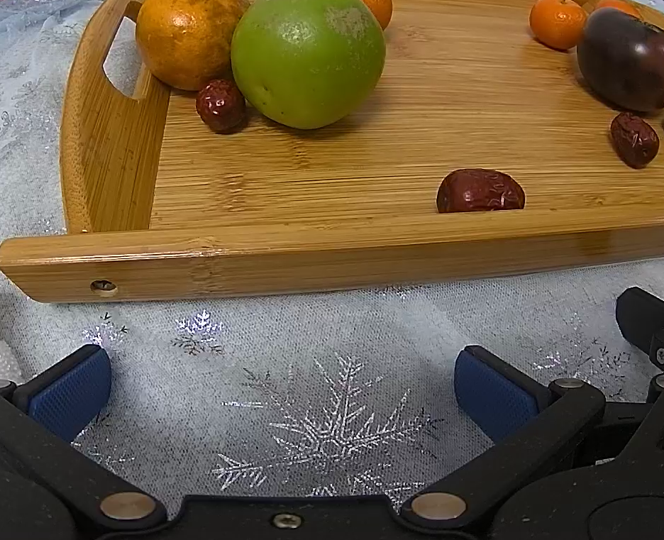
**Question:** Work out how far pixel 332,135 is from the camera's viewpoint.
A: 11.0 cm
B: 75.4 cm
C: 39.7 cm
D: 20.9 cm
**Answer:** D

**Question:** Looking at this photo, is pixel 126,294 or pixel 578,172 farther from where the picture was taken?
A: pixel 126,294
B: pixel 578,172
**Answer:** B

**Question:** What's the z-distance of pixel 457,123 from the camera?
A: 22.2 cm
B: 34.8 cm
C: 14.1 cm
**Answer:** A

**Question:** Pixel 20,81 and pixel 126,294: distance?
A: 17.9 cm
B: 35.6 cm
**Answer:** A

**Question:** i need the depth for pixel 20,81
A: 24.2 cm
B: 34.9 cm
**Answer:** A

**Question:** Work out how far pixel 262,284 is from the camera's viewpoint.
A: 26.7 cm
B: 15.7 cm
**Answer:** B

**Question:** Find the real distance, not the image one, between pixel 262,284 and pixel 332,135.
A: 17.7 cm
B: 8.1 cm
**Answer:** B

